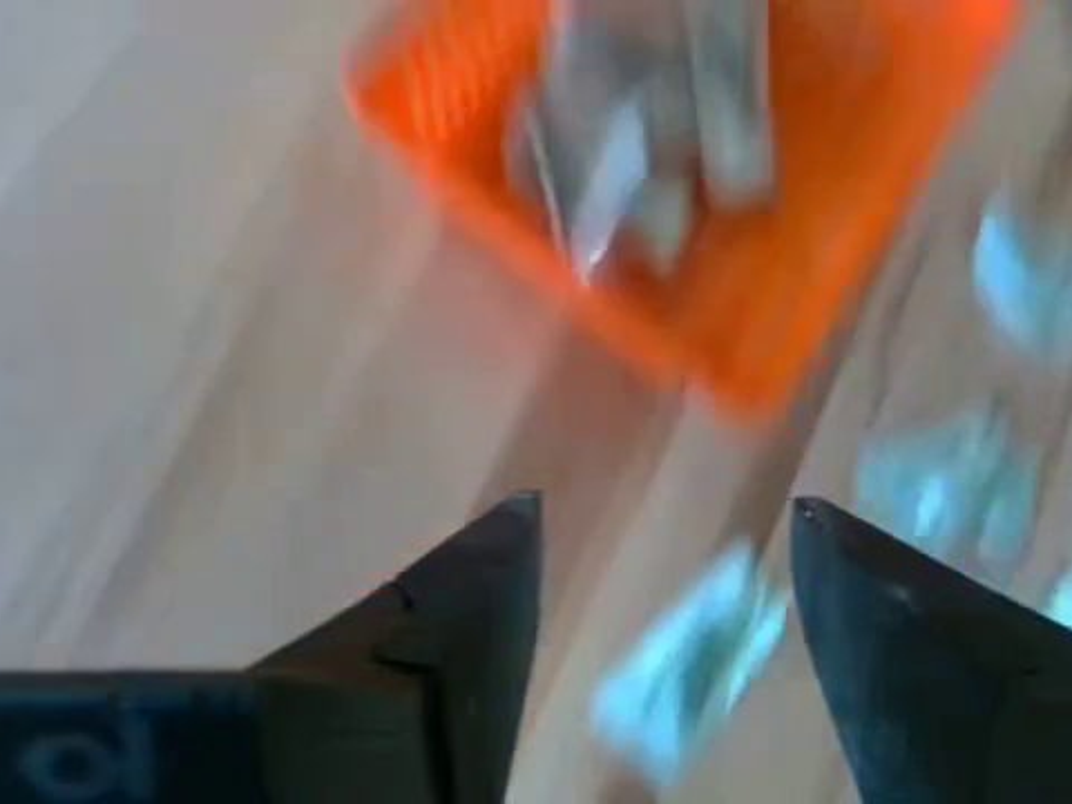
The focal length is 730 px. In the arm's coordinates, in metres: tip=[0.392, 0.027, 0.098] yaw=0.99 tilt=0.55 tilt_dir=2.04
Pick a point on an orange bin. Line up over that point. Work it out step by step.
Orange bin: pixel (838, 54)
Where the gripper would land: (549, 518)
Gap right in the picture ≈ 0.091 m
Gap up in the picture ≈ 0.147 m
Picture right, in the arm's axes = (cos(yaw), sin(yaw)) = (cos(0.99), sin(0.99)) = (0.549, 0.836)
Picture up, in the arm's axes = (-sin(yaw), cos(yaw)) = (-0.836, 0.549)
Move = gap right · picture right + gap up · picture up = 0.091 · (0.549, 0.836) + 0.147 · (-0.836, 0.549) = (-0.073, 0.157) m
New position = tip + move = (0.392, 0.027) + (-0.073, 0.157) = (0.319, 0.184) m
Length of the move = √((-0.073)² + 0.157²) = 0.173 m
Lined up to begin with (within 0.02 m)? 0.173 ≥ 0.02, so no
